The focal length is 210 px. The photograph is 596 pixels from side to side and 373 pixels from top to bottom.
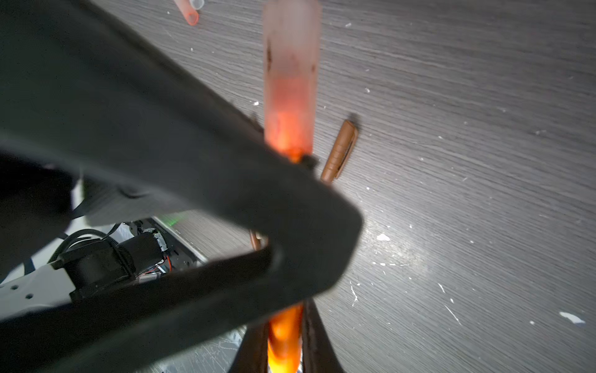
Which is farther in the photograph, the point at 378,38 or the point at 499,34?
the point at 378,38

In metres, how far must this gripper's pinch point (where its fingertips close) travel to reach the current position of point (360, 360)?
0.245

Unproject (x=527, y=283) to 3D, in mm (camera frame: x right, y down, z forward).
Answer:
(188, 69, 163)

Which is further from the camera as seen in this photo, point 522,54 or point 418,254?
point 418,254

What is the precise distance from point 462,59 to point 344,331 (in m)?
0.286

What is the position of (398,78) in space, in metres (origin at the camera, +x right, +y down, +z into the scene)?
(0.091, -0.084, 0.173)

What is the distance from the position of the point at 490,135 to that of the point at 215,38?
0.289 meters

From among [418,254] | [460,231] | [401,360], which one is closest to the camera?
[460,231]

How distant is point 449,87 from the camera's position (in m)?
0.158

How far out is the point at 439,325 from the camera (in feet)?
0.671

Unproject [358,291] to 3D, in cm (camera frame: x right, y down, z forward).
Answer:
(8.1, 11.1, 24.0)

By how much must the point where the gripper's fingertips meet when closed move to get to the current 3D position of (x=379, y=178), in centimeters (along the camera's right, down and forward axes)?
(8.6, -5.9, 10.4)

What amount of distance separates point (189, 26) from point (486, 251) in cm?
38.9

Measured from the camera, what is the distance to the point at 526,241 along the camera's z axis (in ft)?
0.517

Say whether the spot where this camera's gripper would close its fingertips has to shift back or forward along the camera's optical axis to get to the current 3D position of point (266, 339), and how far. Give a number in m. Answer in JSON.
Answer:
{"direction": "back", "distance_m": 0.027}

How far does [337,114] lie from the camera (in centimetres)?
20.3

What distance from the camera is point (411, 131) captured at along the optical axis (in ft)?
0.581

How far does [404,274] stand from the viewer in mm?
210

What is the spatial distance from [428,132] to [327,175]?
9.1cm

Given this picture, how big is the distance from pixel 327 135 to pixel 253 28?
5.30 inches

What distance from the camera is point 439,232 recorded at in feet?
0.607

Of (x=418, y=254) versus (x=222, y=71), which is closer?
(x=418, y=254)

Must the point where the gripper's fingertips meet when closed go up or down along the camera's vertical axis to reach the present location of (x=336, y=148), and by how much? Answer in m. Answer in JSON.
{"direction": "up", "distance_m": 0.086}

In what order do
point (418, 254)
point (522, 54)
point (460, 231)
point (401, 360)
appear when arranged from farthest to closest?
point (401, 360)
point (418, 254)
point (460, 231)
point (522, 54)

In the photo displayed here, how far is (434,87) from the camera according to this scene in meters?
0.162

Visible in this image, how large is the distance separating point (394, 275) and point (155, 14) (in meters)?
0.438

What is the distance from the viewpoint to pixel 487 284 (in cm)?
17.7
